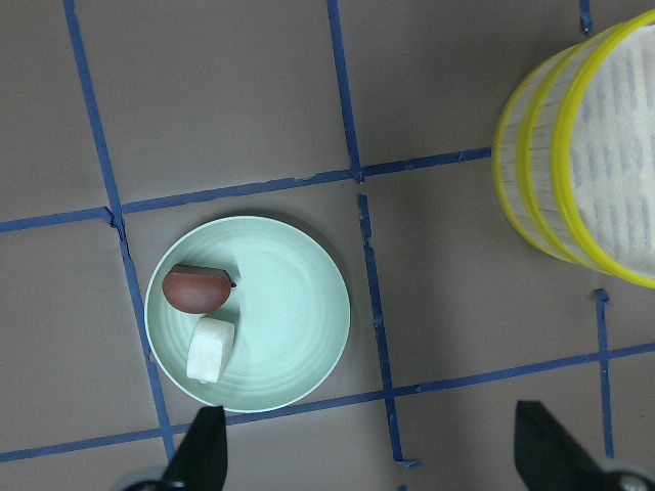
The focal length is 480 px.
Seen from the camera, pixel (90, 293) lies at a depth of 49.1 cm.
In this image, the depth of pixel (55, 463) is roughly 52.1 cm.
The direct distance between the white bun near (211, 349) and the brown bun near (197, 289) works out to 5.8 cm.
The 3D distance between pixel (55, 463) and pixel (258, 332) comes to 27.1 cm.
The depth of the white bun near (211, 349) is 45.1 cm.
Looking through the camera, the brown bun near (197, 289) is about 45.0 cm away.
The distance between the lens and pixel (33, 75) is 44.4 cm.
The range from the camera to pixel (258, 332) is 49.8 cm.
